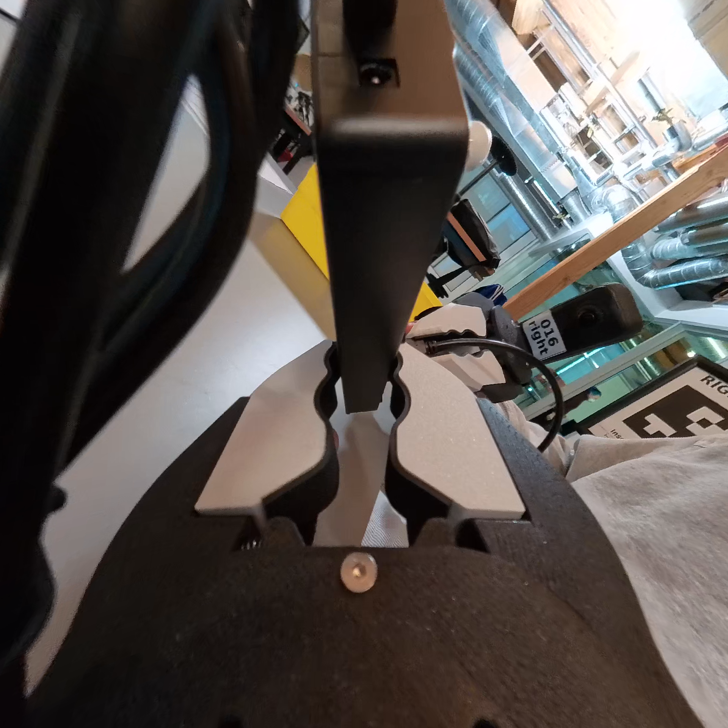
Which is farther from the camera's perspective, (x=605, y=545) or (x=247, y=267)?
(x=247, y=267)

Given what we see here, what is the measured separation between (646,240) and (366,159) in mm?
4401

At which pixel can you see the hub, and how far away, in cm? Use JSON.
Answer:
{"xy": [386, 236], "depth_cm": 5.8}

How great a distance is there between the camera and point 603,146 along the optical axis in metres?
3.447

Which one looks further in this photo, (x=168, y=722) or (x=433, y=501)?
(x=433, y=501)

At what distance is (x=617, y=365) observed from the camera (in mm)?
3532

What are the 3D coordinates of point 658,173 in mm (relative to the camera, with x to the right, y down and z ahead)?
(2875, -1859, 2986)

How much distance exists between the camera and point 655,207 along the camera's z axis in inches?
91.02

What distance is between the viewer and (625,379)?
14.136 ft

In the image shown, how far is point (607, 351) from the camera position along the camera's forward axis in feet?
16.145

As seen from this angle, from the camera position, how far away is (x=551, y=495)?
2.61 inches

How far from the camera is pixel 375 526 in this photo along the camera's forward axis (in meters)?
0.220

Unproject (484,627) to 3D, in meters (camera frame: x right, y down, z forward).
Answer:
(0.017, 0.038, 0.044)

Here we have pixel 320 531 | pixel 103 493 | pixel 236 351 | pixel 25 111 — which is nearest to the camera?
pixel 25 111

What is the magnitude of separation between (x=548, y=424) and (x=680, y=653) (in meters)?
4.112

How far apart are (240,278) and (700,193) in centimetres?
344.0

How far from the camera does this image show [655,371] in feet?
12.886
